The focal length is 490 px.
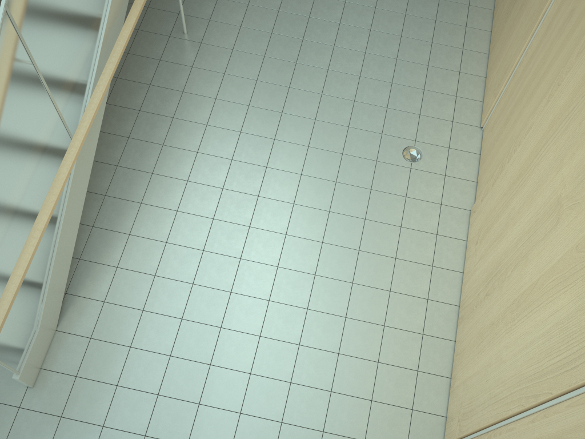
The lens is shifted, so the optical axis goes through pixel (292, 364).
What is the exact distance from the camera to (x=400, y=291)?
4.08m

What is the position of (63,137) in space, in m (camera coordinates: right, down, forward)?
(-1.60, -1.59, 3.40)

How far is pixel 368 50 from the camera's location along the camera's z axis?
16.1 feet

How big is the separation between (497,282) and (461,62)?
9.83ft

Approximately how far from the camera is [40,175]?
3230 millimetres

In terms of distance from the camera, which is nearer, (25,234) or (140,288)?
(25,234)

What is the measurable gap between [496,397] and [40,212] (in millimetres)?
3119

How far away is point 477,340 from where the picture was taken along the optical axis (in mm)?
3457

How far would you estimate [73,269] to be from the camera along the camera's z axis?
3997 mm

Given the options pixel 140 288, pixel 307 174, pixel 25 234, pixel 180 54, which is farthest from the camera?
pixel 180 54

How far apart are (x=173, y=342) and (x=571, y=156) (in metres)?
2.90

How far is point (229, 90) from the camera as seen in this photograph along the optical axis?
15.3ft

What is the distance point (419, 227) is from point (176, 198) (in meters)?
2.16

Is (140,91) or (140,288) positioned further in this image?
(140,91)

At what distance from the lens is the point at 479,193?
4313mm

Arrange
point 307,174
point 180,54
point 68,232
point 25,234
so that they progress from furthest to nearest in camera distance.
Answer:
point 180,54, point 307,174, point 68,232, point 25,234

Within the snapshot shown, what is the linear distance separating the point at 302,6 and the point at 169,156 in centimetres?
231

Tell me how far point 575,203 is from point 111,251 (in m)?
3.36

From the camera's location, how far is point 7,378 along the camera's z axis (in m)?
3.69

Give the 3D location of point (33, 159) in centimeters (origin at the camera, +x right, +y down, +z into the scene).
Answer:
(-167, -132, 312)

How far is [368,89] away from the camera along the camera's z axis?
15.6ft

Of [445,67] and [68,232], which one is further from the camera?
[445,67]

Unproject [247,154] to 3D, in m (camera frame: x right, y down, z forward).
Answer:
(-0.41, -1.92, 4.44)
